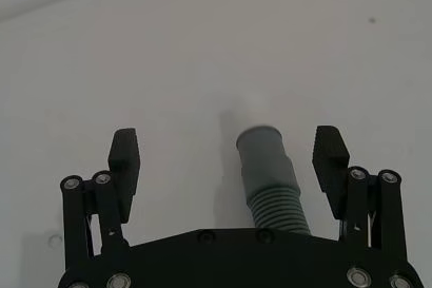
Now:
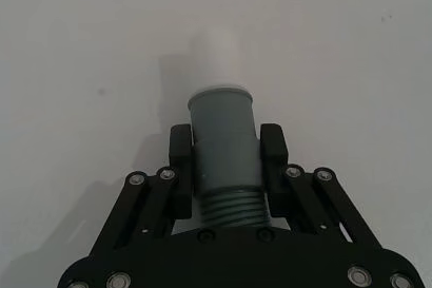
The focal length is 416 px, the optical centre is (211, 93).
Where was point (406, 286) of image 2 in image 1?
on the gripper
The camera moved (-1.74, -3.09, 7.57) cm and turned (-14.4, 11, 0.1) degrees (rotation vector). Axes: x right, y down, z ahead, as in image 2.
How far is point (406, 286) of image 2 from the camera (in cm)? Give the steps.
In image 1: it moves with the camera, so can't triangulate
Estimated depth ≈ 9.4 cm
